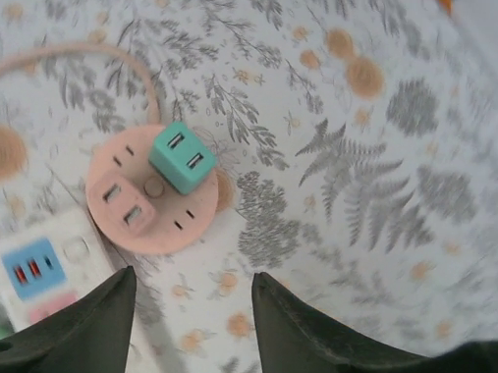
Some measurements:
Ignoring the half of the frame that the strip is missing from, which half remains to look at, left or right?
left
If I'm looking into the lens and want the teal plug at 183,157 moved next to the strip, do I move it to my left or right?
right
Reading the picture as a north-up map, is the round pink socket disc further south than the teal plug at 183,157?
yes
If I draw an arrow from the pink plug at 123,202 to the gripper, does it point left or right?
right
